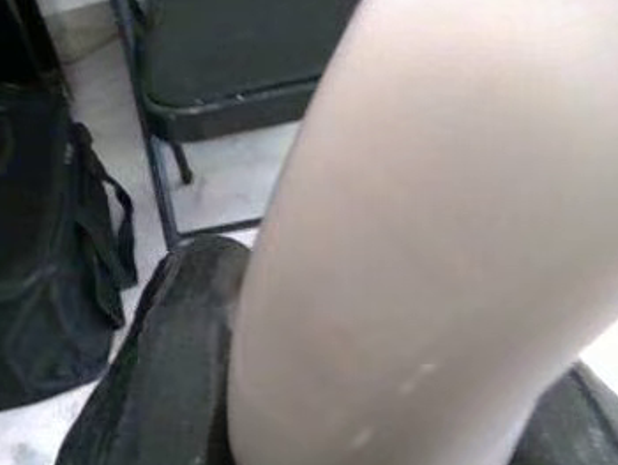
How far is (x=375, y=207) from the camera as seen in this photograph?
68 millimetres

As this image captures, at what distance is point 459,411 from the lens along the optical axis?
0.07 metres

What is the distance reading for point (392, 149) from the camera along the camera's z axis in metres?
0.07

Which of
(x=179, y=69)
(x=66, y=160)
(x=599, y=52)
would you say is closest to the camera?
(x=599, y=52)

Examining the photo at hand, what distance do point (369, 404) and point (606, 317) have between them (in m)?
0.02

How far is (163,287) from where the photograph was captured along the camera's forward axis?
75 millimetres

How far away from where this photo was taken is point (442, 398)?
6.7 centimetres

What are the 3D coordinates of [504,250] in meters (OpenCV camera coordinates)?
(0.016, 0.002, 0.063)

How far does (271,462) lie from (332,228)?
2.3 cm

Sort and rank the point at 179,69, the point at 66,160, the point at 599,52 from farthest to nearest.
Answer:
the point at 66,160
the point at 179,69
the point at 599,52

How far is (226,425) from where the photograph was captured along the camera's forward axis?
0.06 meters

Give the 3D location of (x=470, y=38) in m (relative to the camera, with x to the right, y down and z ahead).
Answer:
(0.014, -0.016, 0.063)

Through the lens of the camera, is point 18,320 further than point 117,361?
Yes

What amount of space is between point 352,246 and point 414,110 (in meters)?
0.01

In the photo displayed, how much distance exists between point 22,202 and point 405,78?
89.2 centimetres

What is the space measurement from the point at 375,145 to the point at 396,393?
0.075 feet

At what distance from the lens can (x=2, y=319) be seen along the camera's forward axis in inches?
31.71

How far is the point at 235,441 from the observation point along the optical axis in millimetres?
62

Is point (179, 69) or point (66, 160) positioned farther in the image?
point (66, 160)

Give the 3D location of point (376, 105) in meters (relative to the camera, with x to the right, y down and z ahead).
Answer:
(0.006, -0.012, 0.068)

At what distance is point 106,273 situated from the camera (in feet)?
3.19

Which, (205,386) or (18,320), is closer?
(205,386)
